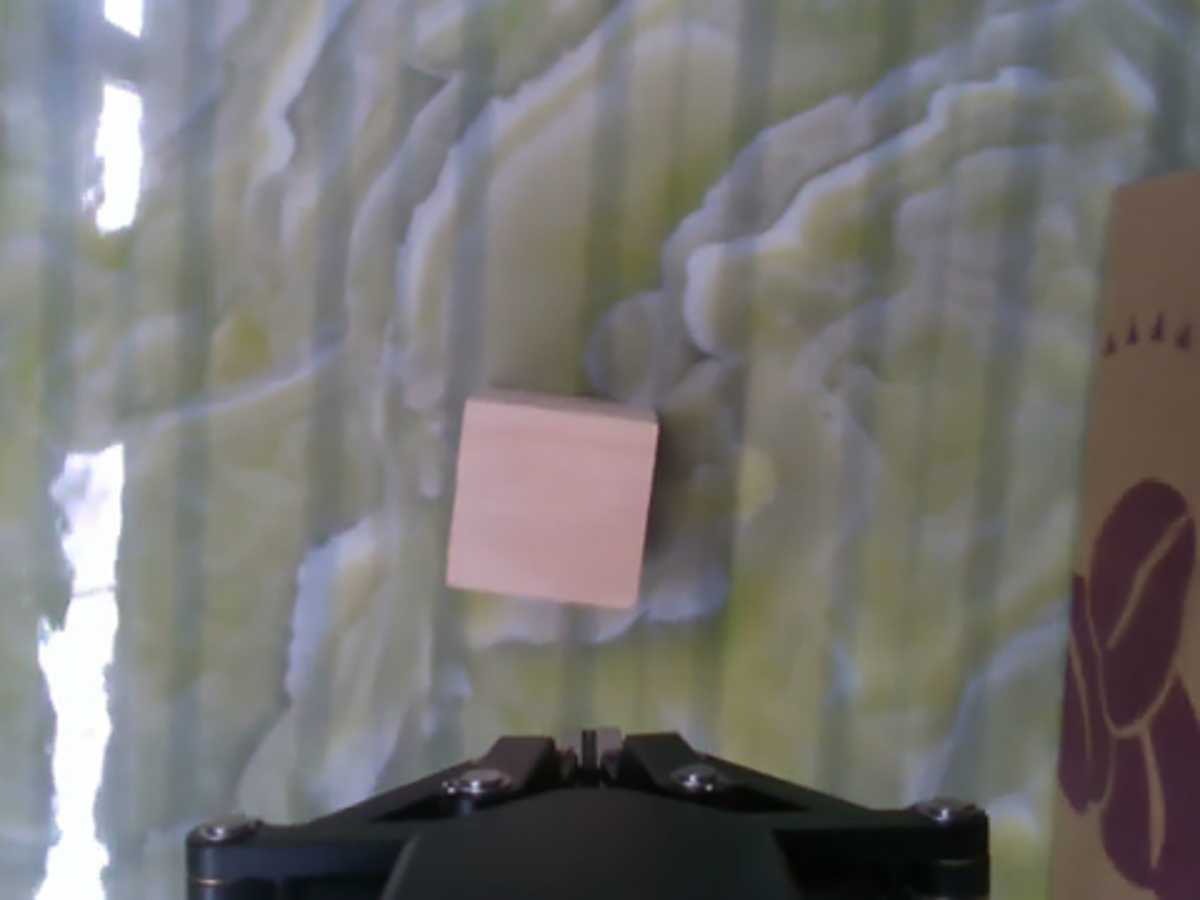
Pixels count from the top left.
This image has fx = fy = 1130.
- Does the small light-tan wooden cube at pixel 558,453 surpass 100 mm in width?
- No
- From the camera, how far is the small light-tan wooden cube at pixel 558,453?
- 28.9 cm
